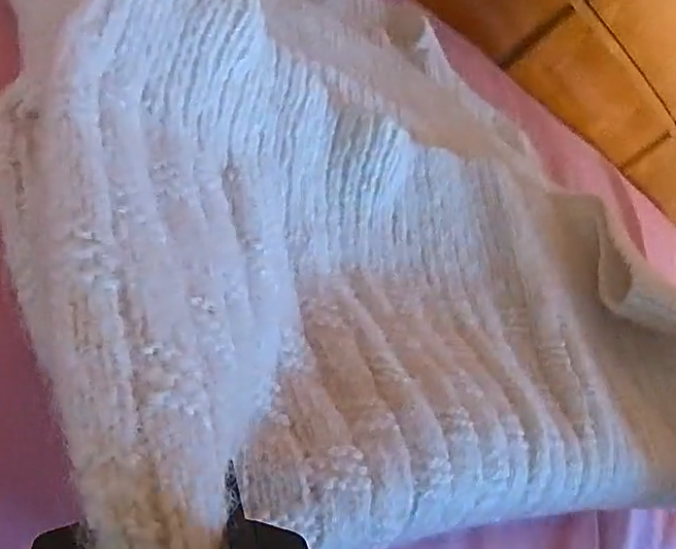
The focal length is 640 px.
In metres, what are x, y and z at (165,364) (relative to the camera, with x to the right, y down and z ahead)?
(-0.034, 0.018, 0.124)

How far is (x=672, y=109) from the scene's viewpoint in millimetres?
946

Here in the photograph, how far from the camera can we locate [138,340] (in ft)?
0.408

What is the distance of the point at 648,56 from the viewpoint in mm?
830

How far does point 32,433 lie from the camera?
0.147 meters

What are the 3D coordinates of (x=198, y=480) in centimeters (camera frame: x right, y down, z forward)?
(-2.4, 3.7, 10.8)

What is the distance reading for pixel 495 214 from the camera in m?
0.313

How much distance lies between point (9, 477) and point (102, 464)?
0.053 metres

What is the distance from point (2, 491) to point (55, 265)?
6.0 cm

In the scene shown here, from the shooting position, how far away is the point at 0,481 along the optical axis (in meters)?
0.134

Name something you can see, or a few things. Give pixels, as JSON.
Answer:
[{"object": "cream ribbed knit garment", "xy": [254, 214]}]

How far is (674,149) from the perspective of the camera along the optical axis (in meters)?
1.041

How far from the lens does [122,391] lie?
0.376ft
